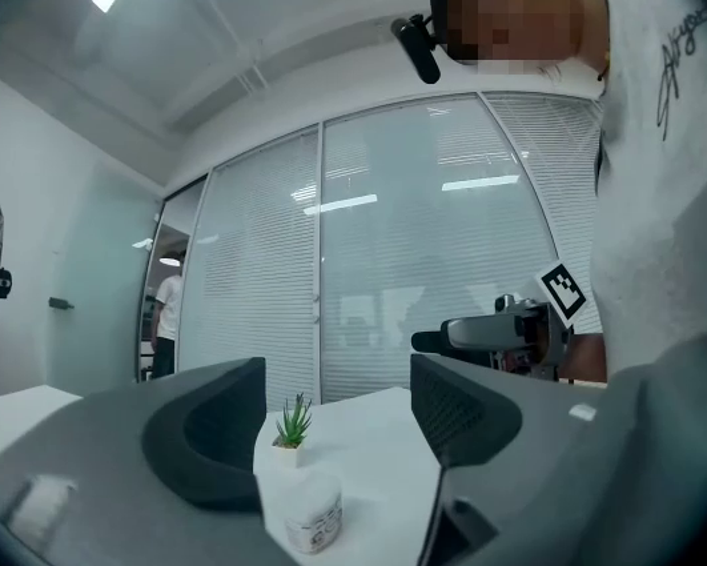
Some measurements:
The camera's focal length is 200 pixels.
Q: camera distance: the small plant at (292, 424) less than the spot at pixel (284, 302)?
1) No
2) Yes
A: 2
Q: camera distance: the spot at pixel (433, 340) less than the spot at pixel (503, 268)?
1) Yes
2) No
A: 1
